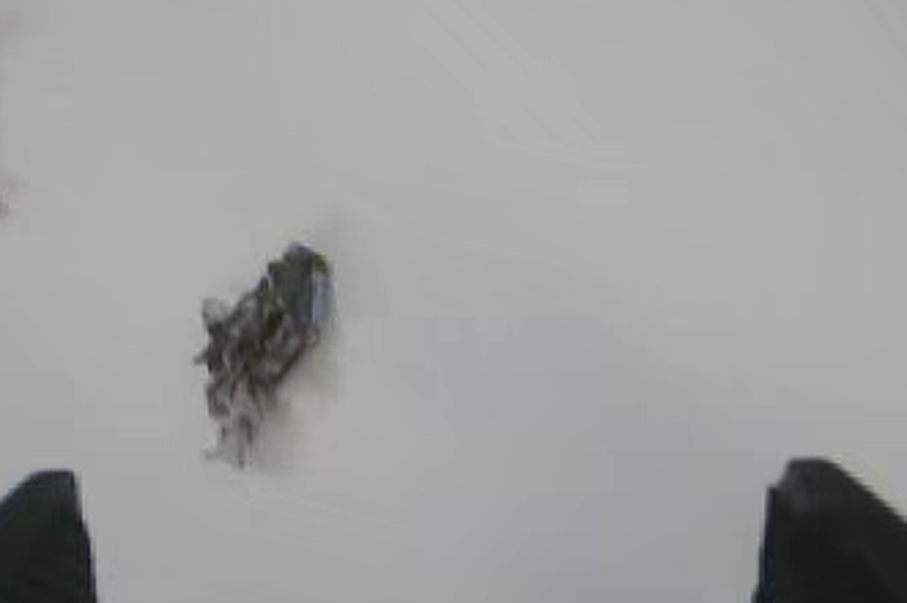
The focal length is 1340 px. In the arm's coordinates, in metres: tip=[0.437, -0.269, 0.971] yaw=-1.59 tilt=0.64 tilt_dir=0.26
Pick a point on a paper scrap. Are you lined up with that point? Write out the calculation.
Paper scrap: pixel (264, 346)
Going straight down, the gripper lands at: (572, 484)
Gap right in the image ≈ -0.071 m
Gap up in the image ≈ 0.033 m
Image right, in the arm's axes = (cos(yaw), sin(yaw)) = (cos(-1.59), sin(-1.59)) = (-0.019, -1.000)
Image up, in the arm's axes = (-sin(yaw), cos(yaw)) = (1.000, -0.019)
Move = gap right × image right + gap up × image up = -0.071 × (-0.019, -1.000) + 0.033 × (1.000, -0.019) = (0.034, 0.070) m
New position = tip + move = (0.437, -0.269) + (0.034, 0.070) = (0.471, -0.199) m
Distance to move = √(0.034² + 0.070²) = 0.078 m
Lined up (within 0.02 m)? 0.078 ≥ 0.02, so no
